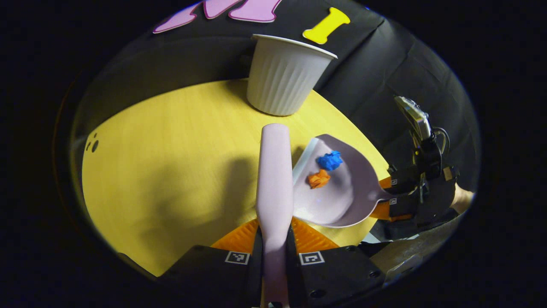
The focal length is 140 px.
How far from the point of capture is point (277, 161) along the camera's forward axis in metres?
0.131

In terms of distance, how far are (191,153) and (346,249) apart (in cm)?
28.5

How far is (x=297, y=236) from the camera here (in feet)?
0.326

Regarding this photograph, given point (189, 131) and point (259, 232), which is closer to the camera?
point (259, 232)

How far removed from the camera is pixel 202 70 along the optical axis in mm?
308

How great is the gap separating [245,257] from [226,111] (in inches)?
13.62

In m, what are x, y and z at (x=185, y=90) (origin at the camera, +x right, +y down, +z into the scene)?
(-0.283, -0.243, 0.327)

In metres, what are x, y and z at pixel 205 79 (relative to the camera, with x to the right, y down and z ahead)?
(-0.234, -0.303, 0.358)

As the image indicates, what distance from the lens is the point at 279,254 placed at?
8.8cm

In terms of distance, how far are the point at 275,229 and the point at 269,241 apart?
1.4cm

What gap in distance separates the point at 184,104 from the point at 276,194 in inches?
14.34

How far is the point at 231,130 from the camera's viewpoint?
0.295m

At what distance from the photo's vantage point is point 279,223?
0.333ft

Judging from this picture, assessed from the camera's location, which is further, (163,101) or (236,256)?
(163,101)

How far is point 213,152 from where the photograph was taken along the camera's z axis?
252 mm

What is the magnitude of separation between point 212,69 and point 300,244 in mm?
517

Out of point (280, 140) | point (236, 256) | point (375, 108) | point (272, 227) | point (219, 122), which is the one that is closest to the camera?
point (236, 256)

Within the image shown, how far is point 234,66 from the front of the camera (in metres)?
0.360

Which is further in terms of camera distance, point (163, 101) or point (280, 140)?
point (163, 101)

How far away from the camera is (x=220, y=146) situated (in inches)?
10.39

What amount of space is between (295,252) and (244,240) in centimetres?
4.3

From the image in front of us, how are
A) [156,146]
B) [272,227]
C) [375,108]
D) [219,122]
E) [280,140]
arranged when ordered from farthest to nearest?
1. [375,108]
2. [219,122]
3. [156,146]
4. [280,140]
5. [272,227]

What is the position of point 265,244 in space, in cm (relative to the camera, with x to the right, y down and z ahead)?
(-0.6, 8.5, 9.3)
